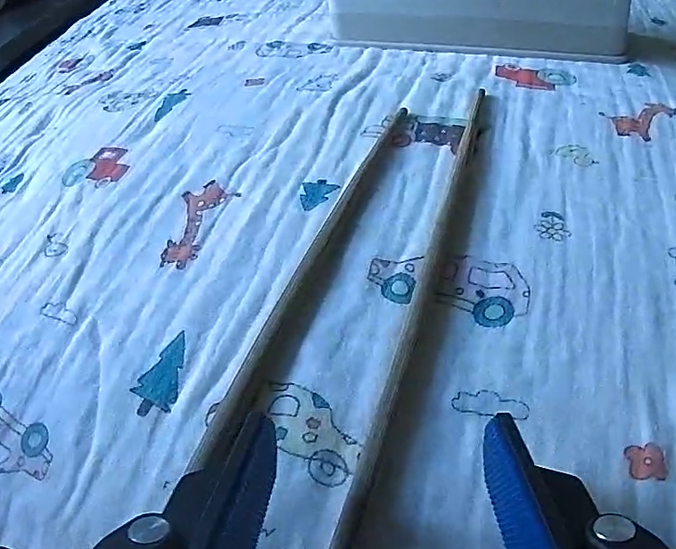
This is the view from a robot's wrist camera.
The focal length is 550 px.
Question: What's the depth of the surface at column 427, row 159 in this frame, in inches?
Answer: 9.0 inches

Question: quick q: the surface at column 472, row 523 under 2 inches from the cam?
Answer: No

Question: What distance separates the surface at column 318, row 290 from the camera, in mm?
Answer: 187 millimetres

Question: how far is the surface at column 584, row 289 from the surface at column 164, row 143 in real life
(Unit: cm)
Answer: 21.7 centimetres

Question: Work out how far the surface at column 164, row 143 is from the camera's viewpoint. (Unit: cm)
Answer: 27.7 centimetres

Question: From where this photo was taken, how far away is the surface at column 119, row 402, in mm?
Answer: 169 millimetres

